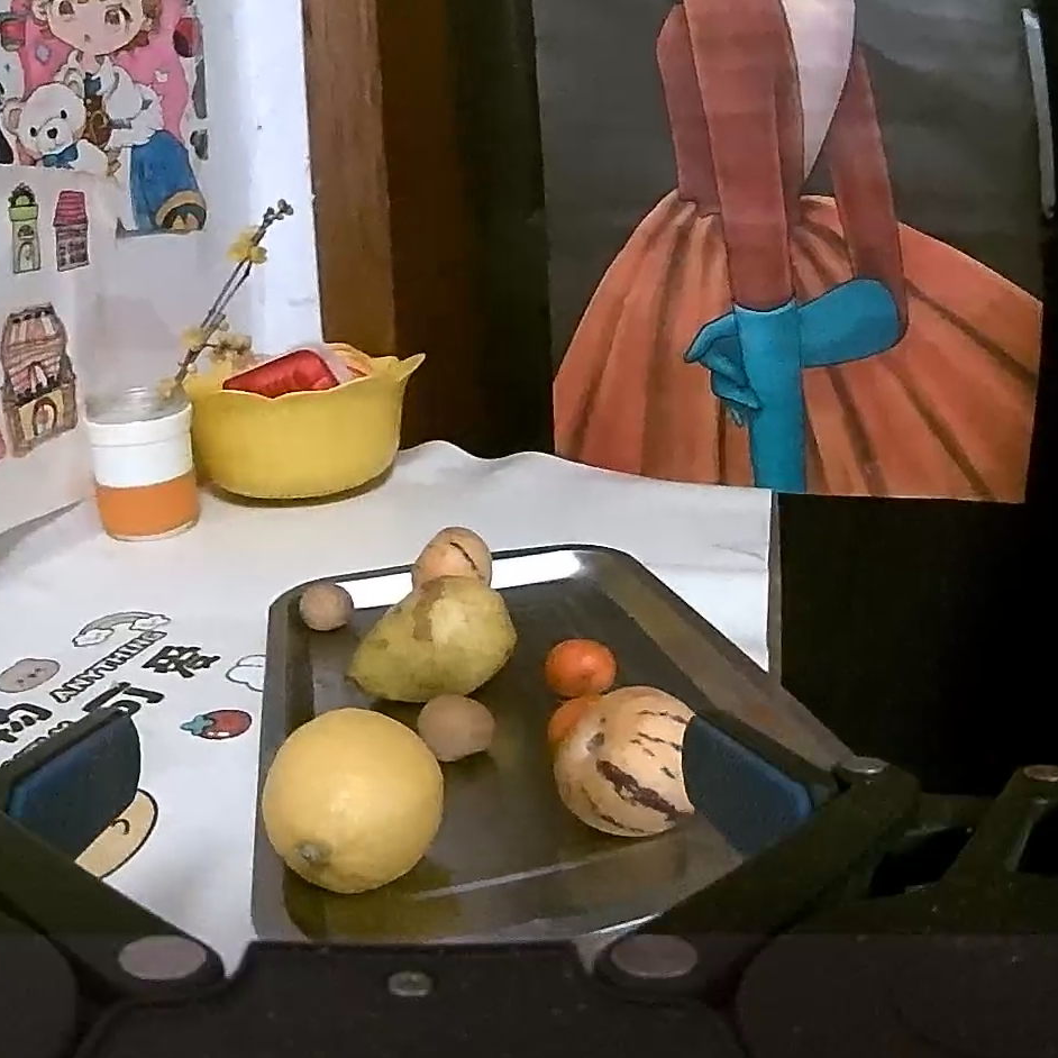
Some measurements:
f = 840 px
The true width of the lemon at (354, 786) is five centimetres.
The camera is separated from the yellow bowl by sixty-four centimetres.
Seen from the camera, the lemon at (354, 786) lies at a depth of twenty-three centimetres.
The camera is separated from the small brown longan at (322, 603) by forty-four centimetres.
